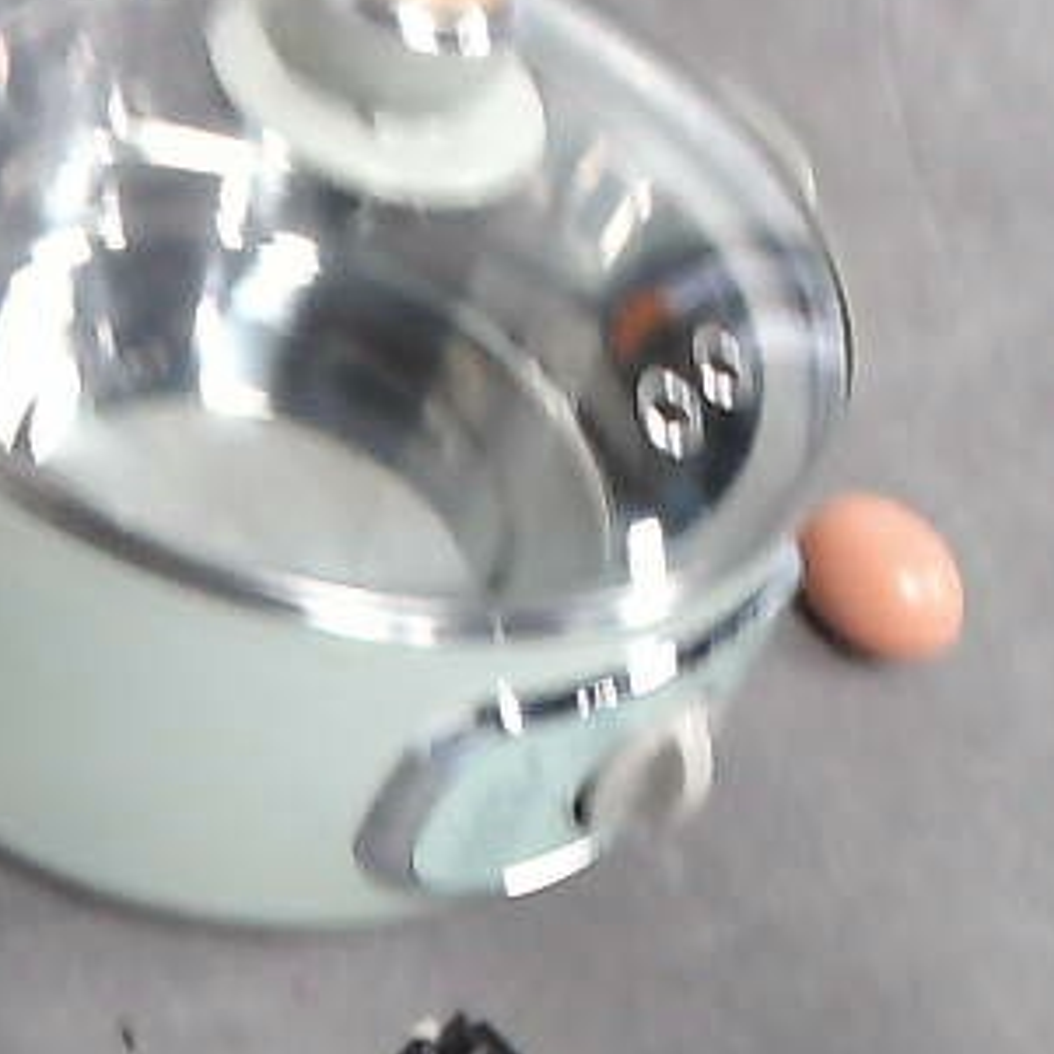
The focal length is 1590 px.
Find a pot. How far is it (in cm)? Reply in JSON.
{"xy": [295, 362], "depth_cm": 47.2}
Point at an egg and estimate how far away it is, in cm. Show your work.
Position in the image: (887, 597)
Edges: (880, 498), (880, 660)
Size in the image = 660 - 498 = 162 px
Real size ≈ 5.4 cm
Distance from the camera = focal length · real size / size in the image = 1590 · 5.4 / 162 = 53.0 cm
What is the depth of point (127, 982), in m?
0.379
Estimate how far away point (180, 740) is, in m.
0.309
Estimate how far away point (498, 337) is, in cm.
45.8
